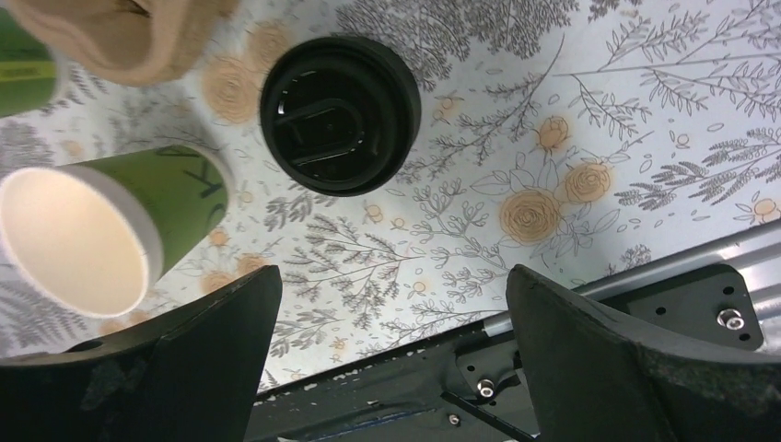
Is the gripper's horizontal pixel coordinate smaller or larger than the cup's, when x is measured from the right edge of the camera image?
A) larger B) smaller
B)
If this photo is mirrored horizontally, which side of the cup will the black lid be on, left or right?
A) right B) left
B)
